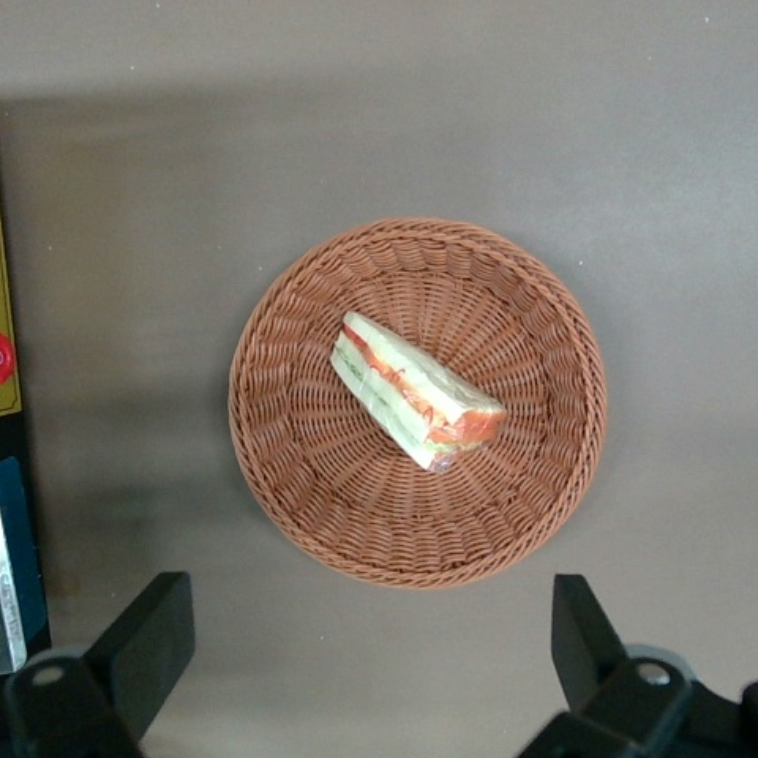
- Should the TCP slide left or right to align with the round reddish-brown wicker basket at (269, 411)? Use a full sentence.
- Measured against the claw, the round reddish-brown wicker basket at (269, 411) lies left.
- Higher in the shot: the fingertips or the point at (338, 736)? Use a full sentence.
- The fingertips are higher in the shot.
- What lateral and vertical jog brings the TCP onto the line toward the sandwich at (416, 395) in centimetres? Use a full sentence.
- In the plane normal to the approach direction, the tool must move to align with the sandwich at (416, 395) by 0.9 centimetres right and 0.4 centimetres up.
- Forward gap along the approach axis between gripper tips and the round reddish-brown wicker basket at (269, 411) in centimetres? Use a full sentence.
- Moving straight along its axis, the tool tip reaches the level of the round reddish-brown wicker basket at (269, 411) after 34.5 centimetres.
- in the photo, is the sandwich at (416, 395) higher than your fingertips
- Yes.
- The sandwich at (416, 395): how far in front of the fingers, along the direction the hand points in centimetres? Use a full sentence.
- Counting only the direction the gripper points, the sandwich at (416, 395) is ahead of the jaw tips by 26.1 centimetres.
